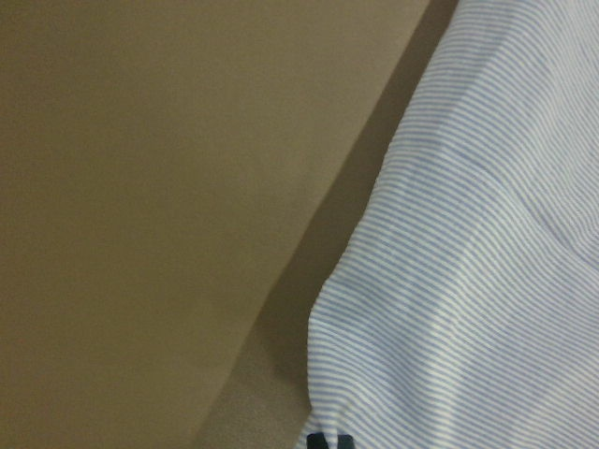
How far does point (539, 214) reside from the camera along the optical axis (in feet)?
0.588

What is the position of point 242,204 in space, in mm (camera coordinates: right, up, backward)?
(-22, 9, -171)

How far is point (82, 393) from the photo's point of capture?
0.160m

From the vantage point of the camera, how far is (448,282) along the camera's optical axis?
168mm

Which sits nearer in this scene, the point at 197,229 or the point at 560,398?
the point at 197,229

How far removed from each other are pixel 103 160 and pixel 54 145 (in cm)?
1.7

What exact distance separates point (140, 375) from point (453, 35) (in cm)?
18.3

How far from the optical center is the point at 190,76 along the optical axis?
0.538 ft

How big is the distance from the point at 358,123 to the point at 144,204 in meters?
0.092

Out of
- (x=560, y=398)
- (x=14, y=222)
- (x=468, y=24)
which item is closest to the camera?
(x=14, y=222)

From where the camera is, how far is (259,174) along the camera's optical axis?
17.3 centimetres

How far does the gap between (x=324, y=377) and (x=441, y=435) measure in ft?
0.181

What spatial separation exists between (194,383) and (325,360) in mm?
52

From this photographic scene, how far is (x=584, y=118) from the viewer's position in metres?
0.195

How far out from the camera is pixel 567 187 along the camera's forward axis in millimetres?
187

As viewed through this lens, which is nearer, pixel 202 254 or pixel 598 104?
pixel 202 254

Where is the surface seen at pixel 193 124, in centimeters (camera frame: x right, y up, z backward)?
(-4.0, 3.9, -16.5)

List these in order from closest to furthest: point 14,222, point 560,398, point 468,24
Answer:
point 14,222, point 468,24, point 560,398

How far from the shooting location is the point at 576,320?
198mm

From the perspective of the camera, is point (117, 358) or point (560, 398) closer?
point (117, 358)

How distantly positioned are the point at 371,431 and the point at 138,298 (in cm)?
10.2

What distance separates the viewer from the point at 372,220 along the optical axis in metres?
0.167

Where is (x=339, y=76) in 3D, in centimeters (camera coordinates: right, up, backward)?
(1.6, 6.2, -17.9)
